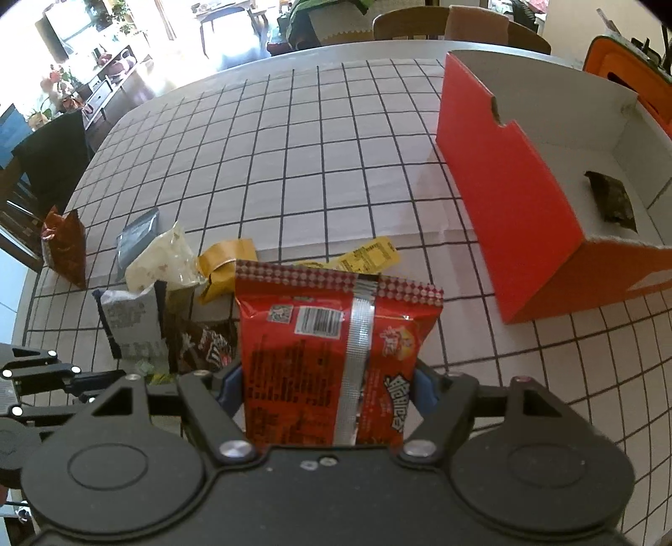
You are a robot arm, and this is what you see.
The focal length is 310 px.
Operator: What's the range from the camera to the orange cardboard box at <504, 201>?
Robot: 179 mm
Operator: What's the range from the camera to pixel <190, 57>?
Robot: 2500 mm
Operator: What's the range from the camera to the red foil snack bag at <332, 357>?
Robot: 119 mm
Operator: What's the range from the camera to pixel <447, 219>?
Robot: 249 mm
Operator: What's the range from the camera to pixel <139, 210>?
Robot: 309 mm
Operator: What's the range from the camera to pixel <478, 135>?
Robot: 194 mm
